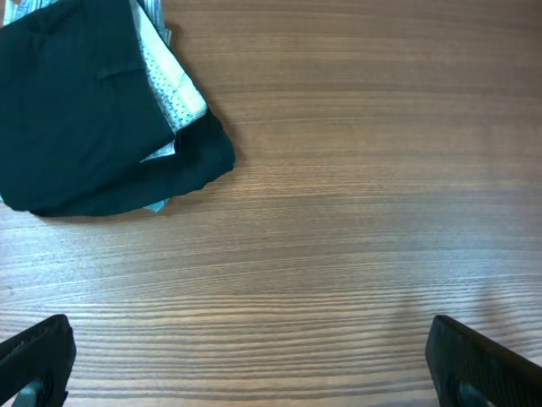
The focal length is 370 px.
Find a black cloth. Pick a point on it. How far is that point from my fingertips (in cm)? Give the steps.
Where the fingertips would meet: at (250, 334), depth ~ 9.5 cm
Black cloth: at (43, 103), depth ~ 36.0 cm
Forward = object depth - fingertip depth = 36.0 - 9.5 = 26.5 cm
Right of the fingertips ~ -20.7 cm
Down from the fingertips ~ -13.4 cm
Total distance = sqrt(forward**2 + right**2 + down**2) = sqrt(26.5**2 + (-20.7)**2 + (-13.4)**2) = 36.2 cm
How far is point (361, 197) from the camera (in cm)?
48.4
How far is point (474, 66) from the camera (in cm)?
55.8
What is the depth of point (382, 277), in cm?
46.1
